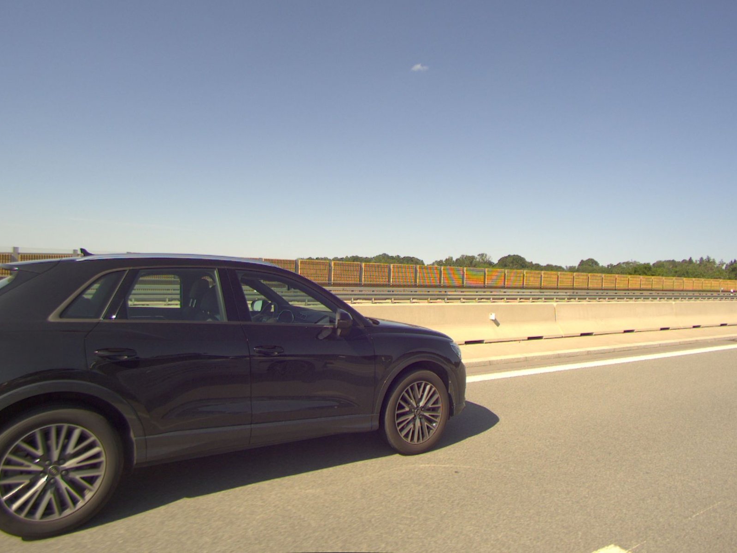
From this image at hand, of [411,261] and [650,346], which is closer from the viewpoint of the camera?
[650,346]

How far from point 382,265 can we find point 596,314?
1502 cm

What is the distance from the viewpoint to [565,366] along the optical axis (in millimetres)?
8116

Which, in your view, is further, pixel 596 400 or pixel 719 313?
pixel 719 313

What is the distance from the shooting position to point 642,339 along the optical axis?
37.7 feet

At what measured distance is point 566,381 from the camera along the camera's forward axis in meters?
6.89

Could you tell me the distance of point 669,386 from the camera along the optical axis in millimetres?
6854

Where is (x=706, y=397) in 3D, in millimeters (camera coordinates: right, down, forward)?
(4477, 1537, 6293)

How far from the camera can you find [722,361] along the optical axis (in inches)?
364

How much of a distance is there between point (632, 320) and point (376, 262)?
1481 cm

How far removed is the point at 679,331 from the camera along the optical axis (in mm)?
13246

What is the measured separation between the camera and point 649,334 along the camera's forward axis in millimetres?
12265

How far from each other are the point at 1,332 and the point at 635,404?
649cm

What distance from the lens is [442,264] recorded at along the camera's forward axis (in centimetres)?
2929

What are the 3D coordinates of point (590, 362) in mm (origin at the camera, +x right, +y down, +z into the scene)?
(4057, 1525, 8556)

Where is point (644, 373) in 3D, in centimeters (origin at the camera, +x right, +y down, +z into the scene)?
(458, 155, 782)

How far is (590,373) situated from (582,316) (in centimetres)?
516

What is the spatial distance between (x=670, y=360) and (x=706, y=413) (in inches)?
166

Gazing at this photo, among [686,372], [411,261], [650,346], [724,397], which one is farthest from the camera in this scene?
[411,261]

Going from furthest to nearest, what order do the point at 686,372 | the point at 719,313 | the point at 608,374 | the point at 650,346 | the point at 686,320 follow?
the point at 719,313, the point at 686,320, the point at 650,346, the point at 686,372, the point at 608,374

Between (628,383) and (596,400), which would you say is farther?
(628,383)

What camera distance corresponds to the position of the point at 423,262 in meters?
28.4

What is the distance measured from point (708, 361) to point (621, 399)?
14.8 ft
